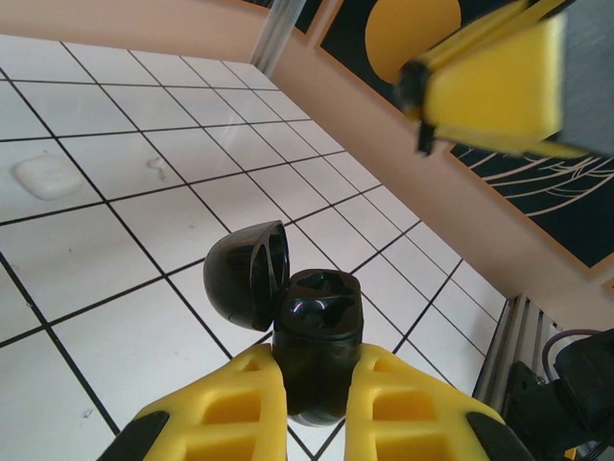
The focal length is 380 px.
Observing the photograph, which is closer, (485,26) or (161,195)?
(485,26)

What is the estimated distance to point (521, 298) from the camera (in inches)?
27.22

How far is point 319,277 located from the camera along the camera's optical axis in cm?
10.4

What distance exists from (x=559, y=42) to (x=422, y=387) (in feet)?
0.337

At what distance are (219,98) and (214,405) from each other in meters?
0.640

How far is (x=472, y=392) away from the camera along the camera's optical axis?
44.3 centimetres

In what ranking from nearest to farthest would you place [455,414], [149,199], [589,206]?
[455,414], [149,199], [589,206]

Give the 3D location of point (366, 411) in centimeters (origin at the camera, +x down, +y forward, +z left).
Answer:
(3.0, 6.3, -1.0)

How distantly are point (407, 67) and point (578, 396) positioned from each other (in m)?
0.402

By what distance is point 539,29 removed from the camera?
10.5 cm

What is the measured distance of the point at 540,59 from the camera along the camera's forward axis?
4.23 inches

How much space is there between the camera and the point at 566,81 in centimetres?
11.0

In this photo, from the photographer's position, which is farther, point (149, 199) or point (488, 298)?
point (488, 298)

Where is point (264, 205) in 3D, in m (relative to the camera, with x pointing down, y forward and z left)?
(-0.036, 0.495, 0.053)

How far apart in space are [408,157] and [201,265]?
1.705 ft

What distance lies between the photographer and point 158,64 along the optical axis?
616 millimetres

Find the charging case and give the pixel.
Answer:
(317, 322)

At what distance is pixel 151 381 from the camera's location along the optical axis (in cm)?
27.6
